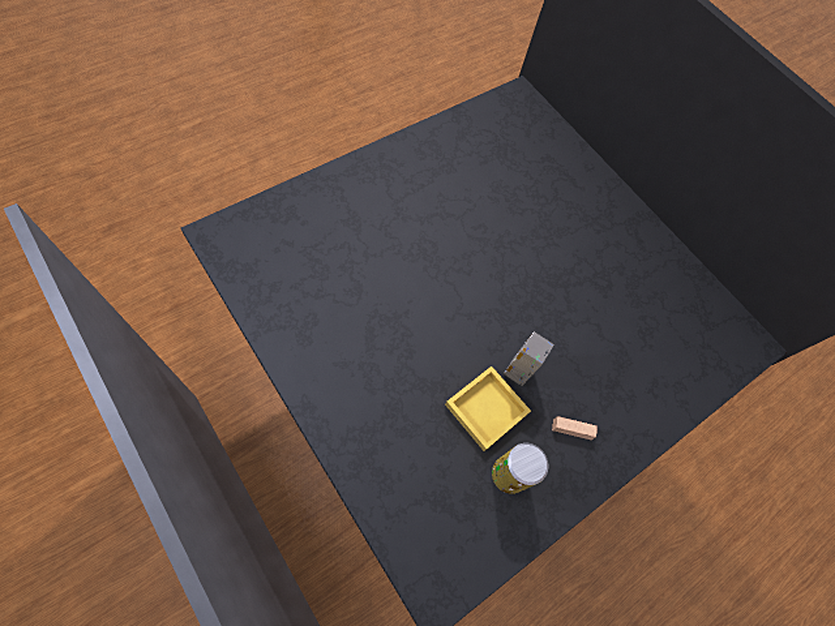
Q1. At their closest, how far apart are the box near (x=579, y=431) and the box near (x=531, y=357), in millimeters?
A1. 84 millimeters

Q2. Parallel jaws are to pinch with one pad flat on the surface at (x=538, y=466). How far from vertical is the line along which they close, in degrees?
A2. 0°

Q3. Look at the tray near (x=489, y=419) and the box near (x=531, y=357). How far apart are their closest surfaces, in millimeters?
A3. 17 millimeters

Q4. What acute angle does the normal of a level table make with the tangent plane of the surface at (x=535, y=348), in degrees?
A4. 89°

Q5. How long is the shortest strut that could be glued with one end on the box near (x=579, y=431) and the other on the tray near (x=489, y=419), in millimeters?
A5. 50 millimeters

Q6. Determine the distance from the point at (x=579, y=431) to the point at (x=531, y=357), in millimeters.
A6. 180 millimeters

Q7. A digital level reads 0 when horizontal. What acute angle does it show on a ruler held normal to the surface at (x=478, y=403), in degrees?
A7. 90°

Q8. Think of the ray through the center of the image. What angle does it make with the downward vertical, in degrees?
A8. 26°

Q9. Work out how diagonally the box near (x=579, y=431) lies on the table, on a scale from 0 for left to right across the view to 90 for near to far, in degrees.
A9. 12°

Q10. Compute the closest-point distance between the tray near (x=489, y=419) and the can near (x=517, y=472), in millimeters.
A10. 26 millimeters

